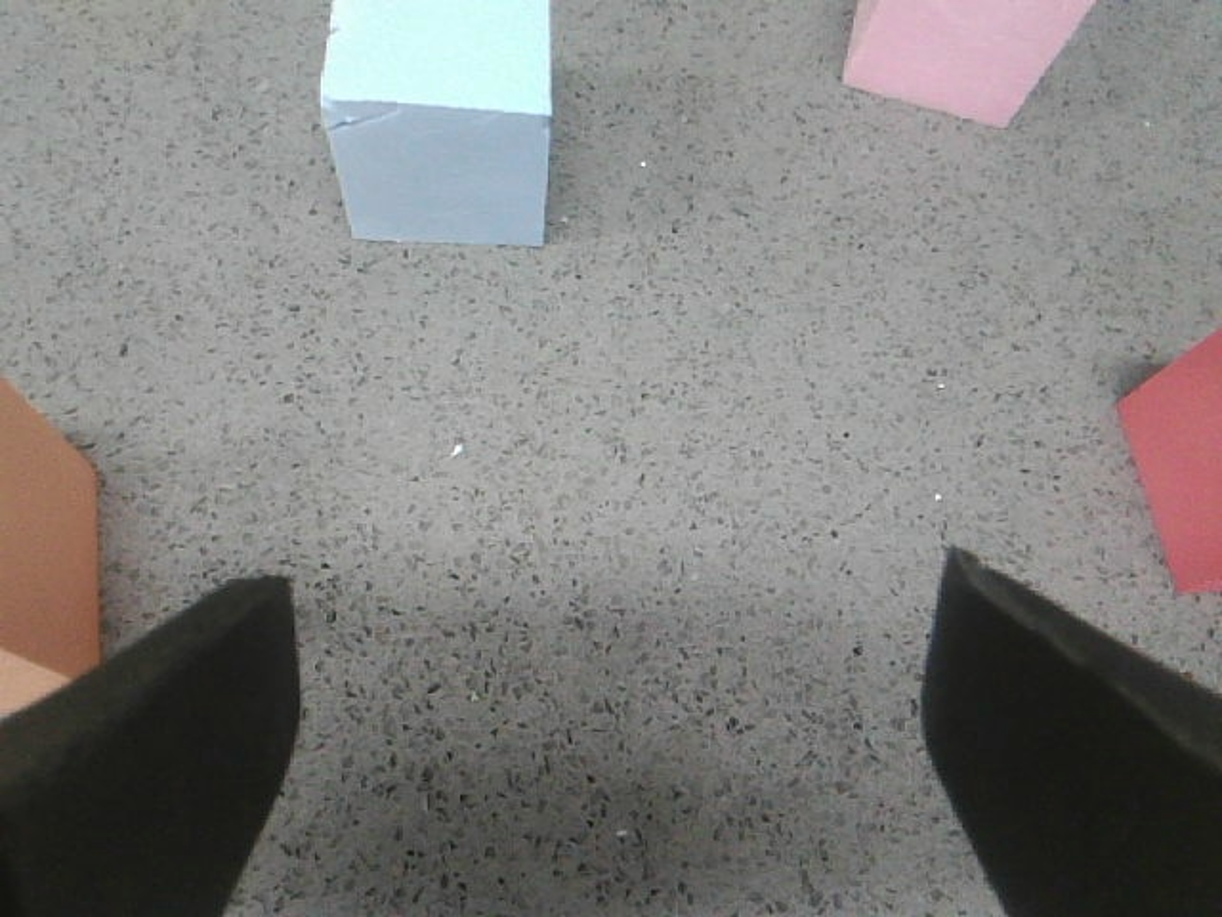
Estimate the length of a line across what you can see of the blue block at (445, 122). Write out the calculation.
Actual size ~ 5.9 cm
Edges: (325, 122), (548, 122)
Size in the image = 548 - 325 = 223 px
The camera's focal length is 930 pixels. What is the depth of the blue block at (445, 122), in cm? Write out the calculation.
Distance = focal length * actual size / size in the image = 930 * 5.9 / 223 = 24.6 cm
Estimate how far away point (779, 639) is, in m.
0.255
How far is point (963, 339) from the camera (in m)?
0.304
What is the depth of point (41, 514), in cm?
21.1
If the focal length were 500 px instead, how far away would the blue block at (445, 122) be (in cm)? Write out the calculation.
Distance = focal length * actual size / size in the image = 500 * 5.9 / 223 = 13.2 cm
